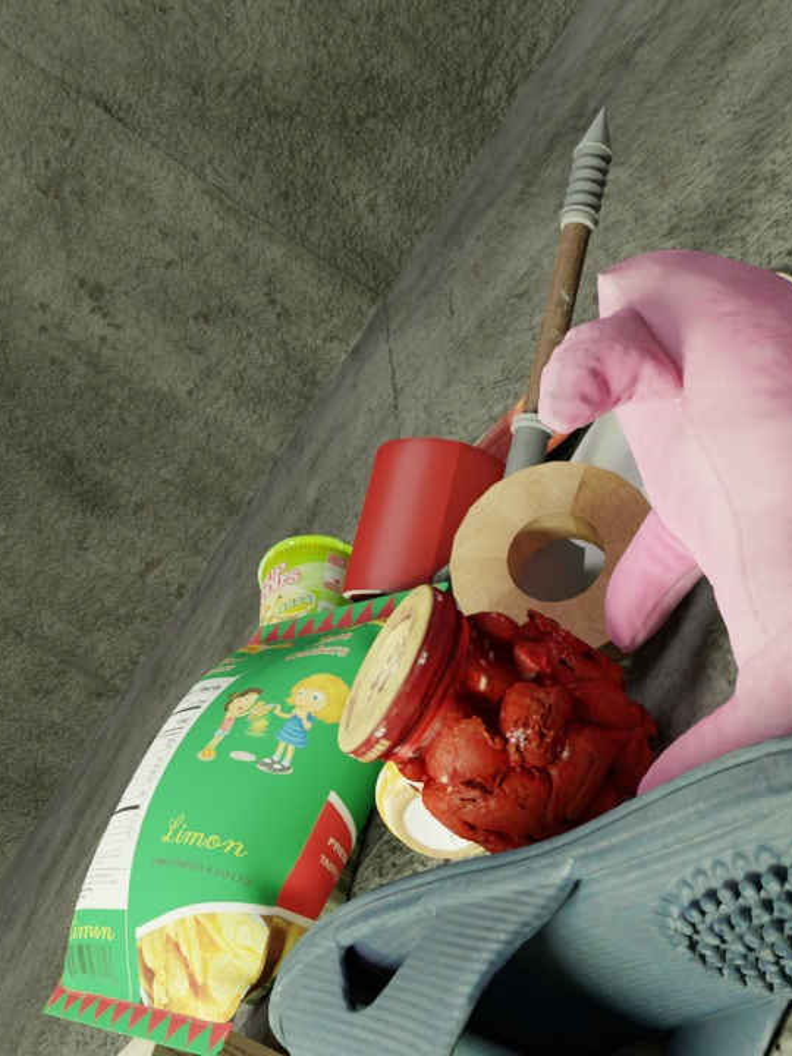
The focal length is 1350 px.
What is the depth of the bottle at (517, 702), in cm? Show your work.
Edges: (383, 627), (632, 798)
Actual size ≈ 11.6 cm
Size in pixels = √((632 − 383)² + (798 − 627)²) = 302 px
Depth = focal length × actual size / size in pixels = 1350 × 11.6 / 302 = 51.9 cm
